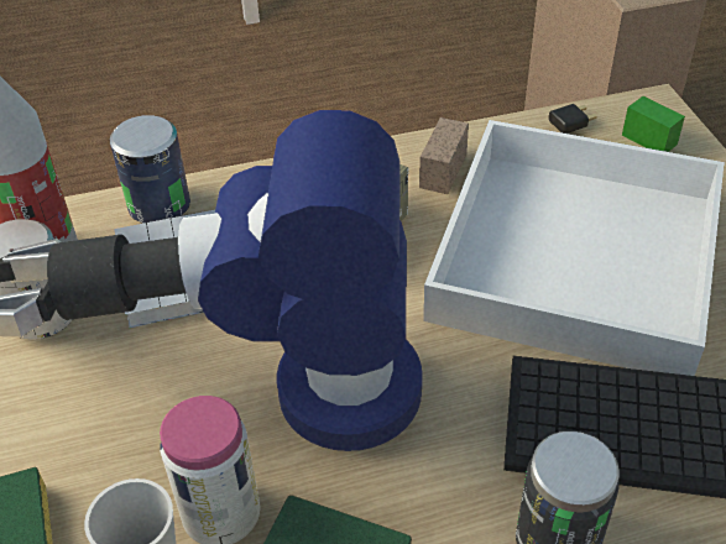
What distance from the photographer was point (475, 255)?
1.08 metres

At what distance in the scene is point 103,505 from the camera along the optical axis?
777 mm

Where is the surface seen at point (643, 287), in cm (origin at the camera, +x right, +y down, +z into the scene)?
(30.6, 1.7, 103.9)

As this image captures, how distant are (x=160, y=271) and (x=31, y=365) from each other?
243 millimetres

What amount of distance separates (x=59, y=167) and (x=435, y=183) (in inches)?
61.06

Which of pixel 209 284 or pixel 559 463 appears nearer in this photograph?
pixel 559 463

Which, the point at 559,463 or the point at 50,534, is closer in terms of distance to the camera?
the point at 559,463

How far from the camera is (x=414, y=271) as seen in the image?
1.07 metres

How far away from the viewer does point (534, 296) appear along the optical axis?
1.03m

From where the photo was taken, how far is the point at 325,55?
2.77m

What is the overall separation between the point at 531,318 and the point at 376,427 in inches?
7.82

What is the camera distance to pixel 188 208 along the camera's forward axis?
115.0 centimetres

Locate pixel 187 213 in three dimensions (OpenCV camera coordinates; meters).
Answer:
(-0.209, -0.070, 1.144)

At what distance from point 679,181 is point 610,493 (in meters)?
0.52

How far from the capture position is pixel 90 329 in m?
1.02

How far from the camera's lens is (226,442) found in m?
0.76
